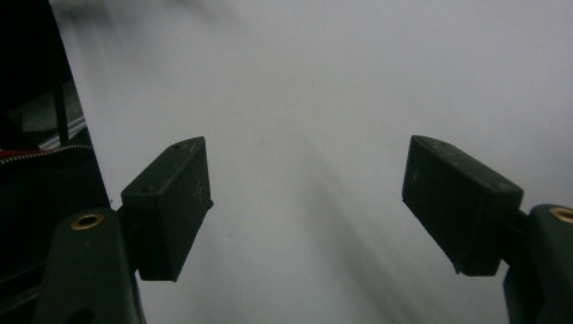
The camera depth at point (216,203) is seventeen centimetres.
Point (210,60) is at a depth of twenty-four centimetres.
In terms of distance to the camera, between point (119,95) and point (429,122) the larger belongs to point (119,95).
In terms of distance to the camera, between point (484,111) and point (458,157) the larger belongs to point (484,111).
The distance separating point (210,60) and point (216,203) is roughly thirteen centimetres.
The camera sees point (492,192) at a depth of seven centimetres.
